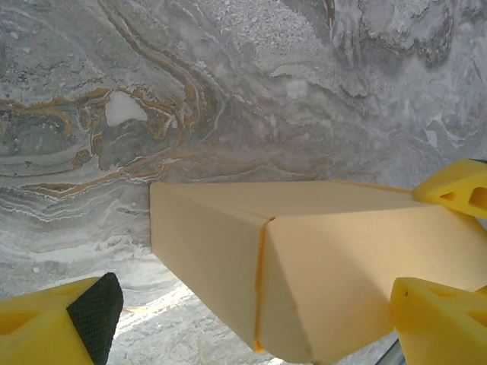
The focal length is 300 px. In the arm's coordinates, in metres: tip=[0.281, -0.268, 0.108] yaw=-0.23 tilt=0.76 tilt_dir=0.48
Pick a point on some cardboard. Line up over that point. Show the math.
Cardboard: at (294, 262)
Spot straight below the gripper: (251, 295)
Error right in the picture ≈ 0.007 m
Error up in the picture ≈ 0.012 m
Picture right, in the arm's axes = (cos(yaw), sin(yaw)) = (cos(-0.23), sin(-0.23)) = (0.974, -0.228)
Picture up, in the arm's axes = (-sin(yaw), cos(yaw)) = (0.228, 0.974)
Move = error right × picture right + error up × picture up = 0.007 × (0.974, -0.228) + 0.012 × (0.228, 0.974) = (0.010, 0.010) m
New position = tip + move = (0.281, -0.268) + (0.010, 0.010) = (0.291, -0.258) m
Length of the move = √(0.010² + 0.010²) = 0.014 m
Lined up already (within 0.02 m)? 0.014 < 0.02, so yes
